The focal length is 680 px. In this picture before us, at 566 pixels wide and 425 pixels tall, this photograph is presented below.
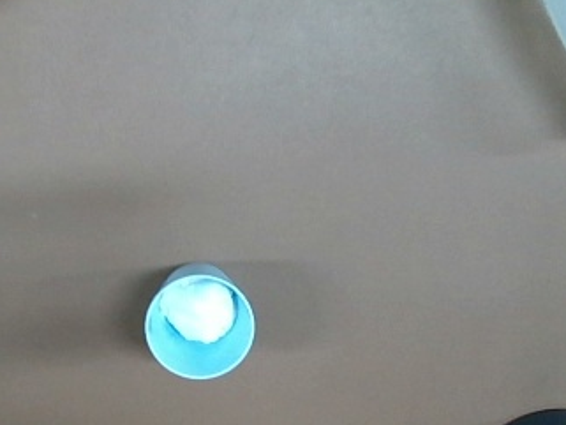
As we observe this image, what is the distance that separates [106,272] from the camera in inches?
21.21

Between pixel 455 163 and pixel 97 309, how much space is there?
1.008ft

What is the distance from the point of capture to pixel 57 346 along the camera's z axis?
543mm

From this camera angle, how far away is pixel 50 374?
54.6 centimetres

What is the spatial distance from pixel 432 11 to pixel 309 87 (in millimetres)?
104

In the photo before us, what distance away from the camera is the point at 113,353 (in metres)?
0.550

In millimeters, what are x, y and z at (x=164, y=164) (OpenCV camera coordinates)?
(-92, -36, 530)

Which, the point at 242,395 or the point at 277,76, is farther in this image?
the point at 242,395

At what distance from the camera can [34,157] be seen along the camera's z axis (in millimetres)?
517

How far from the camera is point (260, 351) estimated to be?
1.855 feet

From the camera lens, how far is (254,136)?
1.757ft

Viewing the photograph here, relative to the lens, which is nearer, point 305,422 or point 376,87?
point 376,87

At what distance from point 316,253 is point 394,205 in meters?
0.071

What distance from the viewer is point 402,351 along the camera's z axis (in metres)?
0.580

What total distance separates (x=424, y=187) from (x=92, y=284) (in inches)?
10.82

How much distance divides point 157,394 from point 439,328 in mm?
243

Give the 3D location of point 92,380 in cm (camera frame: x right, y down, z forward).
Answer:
(-16.1, 14.1, 55.1)

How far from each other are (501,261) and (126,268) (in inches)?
11.99

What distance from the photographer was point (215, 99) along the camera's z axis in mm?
527

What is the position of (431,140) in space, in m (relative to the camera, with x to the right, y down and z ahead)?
(0.112, -0.054, 0.552)
